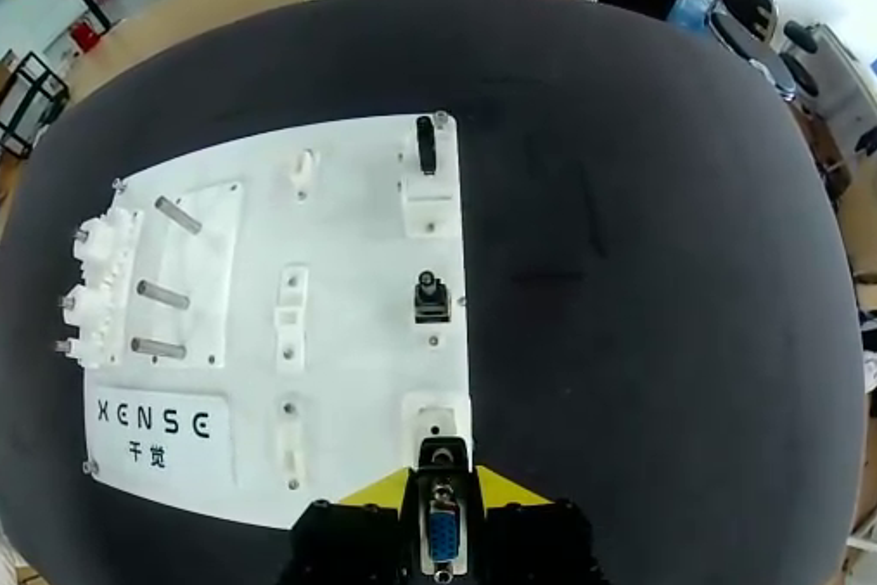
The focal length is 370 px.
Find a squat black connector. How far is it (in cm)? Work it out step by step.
Location: (431, 295)
Opposite edges: (432, 272), (432, 322)
Apparent span = 322 - 272 = 50 px
Actual span ≈ 2.3 cm
Distance = focal length × actual span / apparent span = 370 × 2.3 / 50 = 17.0 cm
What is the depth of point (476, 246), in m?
0.20
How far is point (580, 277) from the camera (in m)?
0.20
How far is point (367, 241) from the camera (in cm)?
19.3
